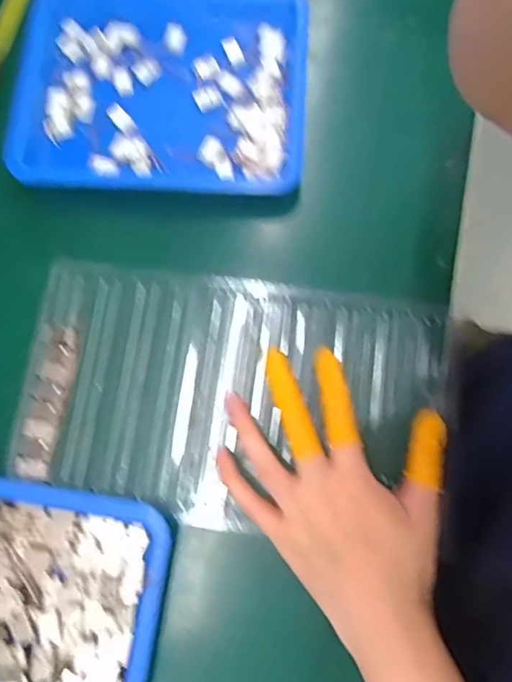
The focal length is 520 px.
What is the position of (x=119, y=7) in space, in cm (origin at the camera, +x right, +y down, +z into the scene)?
(-11.1, -27.1, 41.3)

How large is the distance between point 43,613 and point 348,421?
0.731 feet

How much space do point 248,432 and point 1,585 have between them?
0.182 meters

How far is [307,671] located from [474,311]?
1.187m

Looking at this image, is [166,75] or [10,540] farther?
[166,75]

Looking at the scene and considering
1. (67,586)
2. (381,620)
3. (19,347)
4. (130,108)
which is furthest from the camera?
(130,108)

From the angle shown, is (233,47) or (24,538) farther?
(233,47)

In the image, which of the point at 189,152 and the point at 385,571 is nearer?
the point at 385,571

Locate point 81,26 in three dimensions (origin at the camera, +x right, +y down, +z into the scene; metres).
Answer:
(-0.142, -0.256, 0.413)

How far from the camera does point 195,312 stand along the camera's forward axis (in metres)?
0.370

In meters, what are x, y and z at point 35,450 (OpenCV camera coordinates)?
(-0.147, 0.073, 0.346)

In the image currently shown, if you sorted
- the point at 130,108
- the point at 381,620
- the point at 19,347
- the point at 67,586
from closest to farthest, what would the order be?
the point at 381,620, the point at 67,586, the point at 19,347, the point at 130,108

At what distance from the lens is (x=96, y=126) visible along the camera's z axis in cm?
40.0

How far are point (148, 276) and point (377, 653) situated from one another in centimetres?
27.3

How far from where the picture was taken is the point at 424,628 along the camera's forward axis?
284 millimetres

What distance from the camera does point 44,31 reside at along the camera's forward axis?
411 mm

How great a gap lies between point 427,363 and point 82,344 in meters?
0.240

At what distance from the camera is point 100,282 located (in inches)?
14.78

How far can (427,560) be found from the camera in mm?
295

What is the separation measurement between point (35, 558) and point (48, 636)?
0.045 metres

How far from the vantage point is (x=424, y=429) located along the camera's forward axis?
31.4 cm

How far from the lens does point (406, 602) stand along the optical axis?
0.935ft

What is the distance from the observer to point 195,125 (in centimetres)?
39.8
